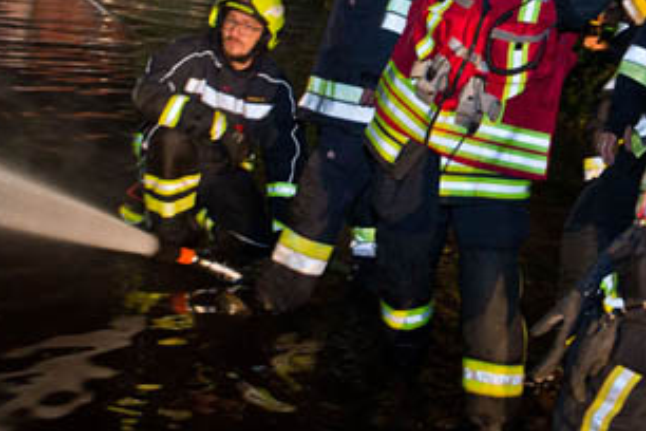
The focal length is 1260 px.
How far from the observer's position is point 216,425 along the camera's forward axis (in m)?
4.14

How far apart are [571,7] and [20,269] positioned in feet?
9.03

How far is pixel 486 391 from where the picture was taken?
4.12 metres

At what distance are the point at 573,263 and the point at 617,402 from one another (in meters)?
1.35

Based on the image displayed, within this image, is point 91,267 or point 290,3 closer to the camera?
point 91,267

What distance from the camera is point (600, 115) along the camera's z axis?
14.9 ft

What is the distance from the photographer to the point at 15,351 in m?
4.55

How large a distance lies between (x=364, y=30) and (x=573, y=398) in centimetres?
210

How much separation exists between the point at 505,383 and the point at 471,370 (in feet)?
0.38

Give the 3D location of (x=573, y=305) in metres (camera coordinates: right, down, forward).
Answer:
(0.65, 0.23, 3.27)

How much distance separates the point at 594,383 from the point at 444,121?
1167 mm

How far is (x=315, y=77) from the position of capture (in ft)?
16.1

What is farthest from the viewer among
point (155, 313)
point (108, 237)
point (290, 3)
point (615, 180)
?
point (290, 3)

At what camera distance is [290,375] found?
182 inches

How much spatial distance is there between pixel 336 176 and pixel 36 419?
1.39 metres

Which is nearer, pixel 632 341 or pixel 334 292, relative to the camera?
pixel 632 341

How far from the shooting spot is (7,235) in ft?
19.2

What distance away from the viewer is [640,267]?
305 cm

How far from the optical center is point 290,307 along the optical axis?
16.0 ft

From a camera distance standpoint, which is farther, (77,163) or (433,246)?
(77,163)

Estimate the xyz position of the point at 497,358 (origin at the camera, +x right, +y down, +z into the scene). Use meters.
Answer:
(0.56, 0.46, 4.08)

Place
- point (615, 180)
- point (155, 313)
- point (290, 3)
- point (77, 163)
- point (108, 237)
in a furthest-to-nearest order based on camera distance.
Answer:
1. point (290, 3)
2. point (77, 163)
3. point (108, 237)
4. point (155, 313)
5. point (615, 180)

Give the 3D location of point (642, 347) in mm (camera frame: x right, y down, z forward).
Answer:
(765, 316, 3005)
